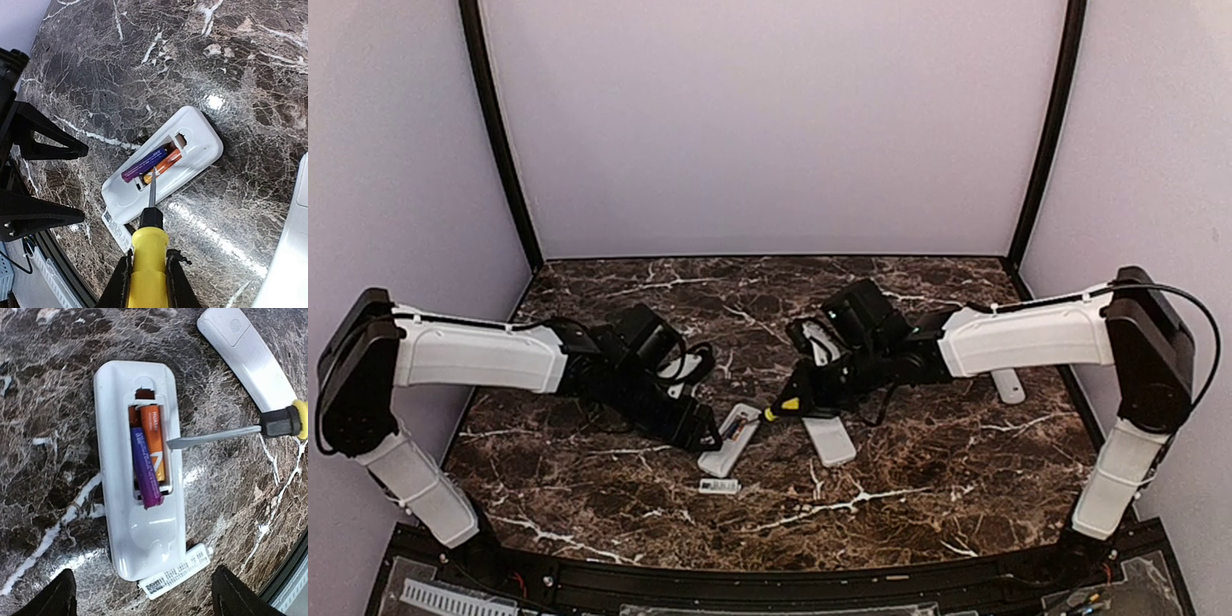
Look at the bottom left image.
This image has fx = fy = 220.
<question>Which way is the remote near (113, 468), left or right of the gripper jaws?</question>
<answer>left</answer>
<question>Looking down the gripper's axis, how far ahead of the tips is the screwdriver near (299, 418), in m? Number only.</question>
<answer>0.020</answer>
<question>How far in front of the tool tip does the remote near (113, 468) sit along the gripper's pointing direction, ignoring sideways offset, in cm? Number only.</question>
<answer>4.0</answer>
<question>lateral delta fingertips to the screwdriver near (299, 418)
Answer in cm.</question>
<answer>7.0 to the right</answer>
